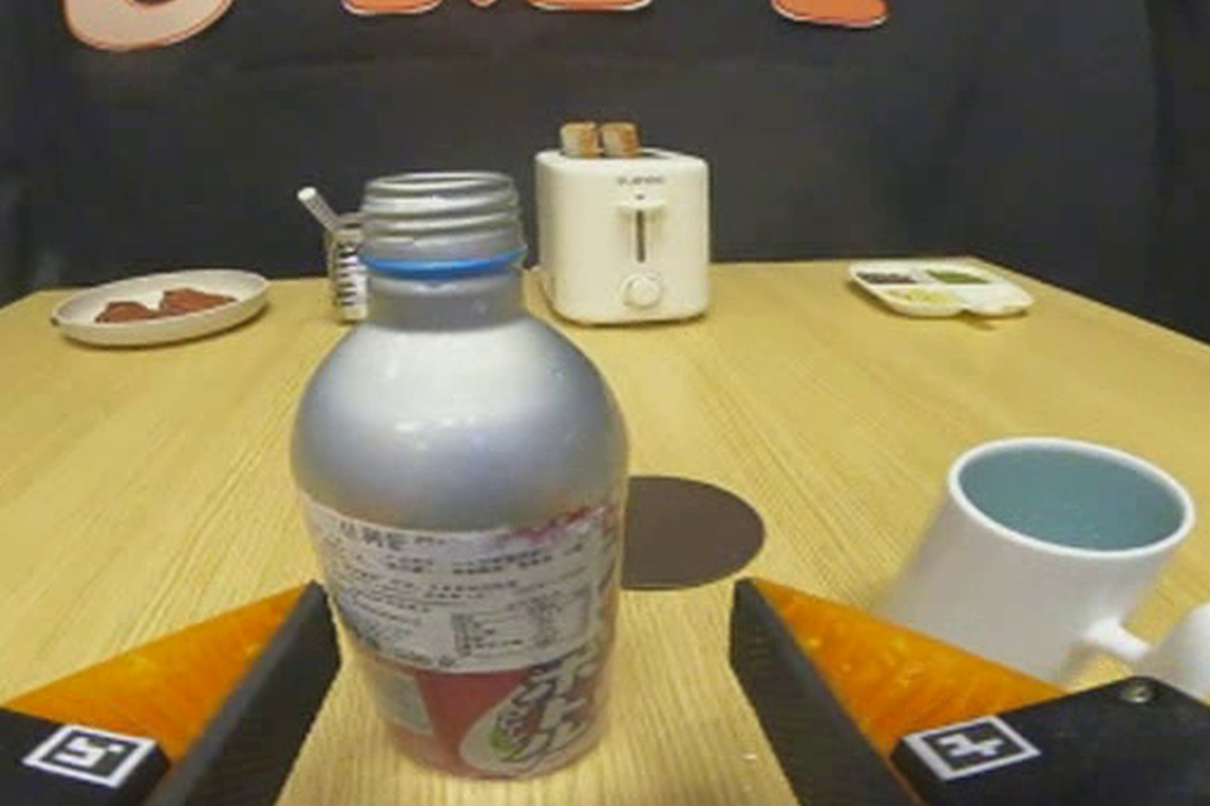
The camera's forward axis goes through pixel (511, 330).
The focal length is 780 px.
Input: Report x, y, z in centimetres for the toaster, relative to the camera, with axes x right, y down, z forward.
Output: (8.5, -8.5, 57.1)
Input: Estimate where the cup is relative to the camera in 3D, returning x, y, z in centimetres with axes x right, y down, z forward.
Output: (11.8, 5.7, 12.7)
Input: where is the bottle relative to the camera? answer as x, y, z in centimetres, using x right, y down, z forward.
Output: (-0.8, 3.0, 12.8)
